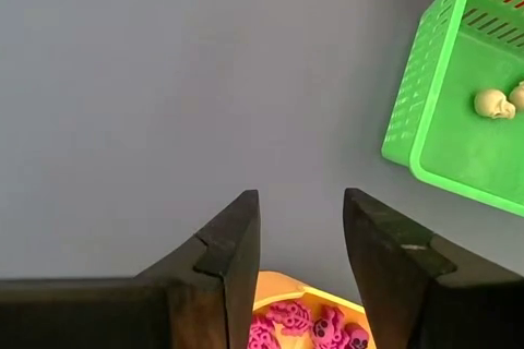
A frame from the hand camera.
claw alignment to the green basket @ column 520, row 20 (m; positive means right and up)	(+0.13, +0.06)
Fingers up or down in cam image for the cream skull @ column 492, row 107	up
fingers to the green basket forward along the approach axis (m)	0.11
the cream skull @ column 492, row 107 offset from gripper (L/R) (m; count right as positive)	+0.12
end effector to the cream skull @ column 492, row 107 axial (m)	0.10
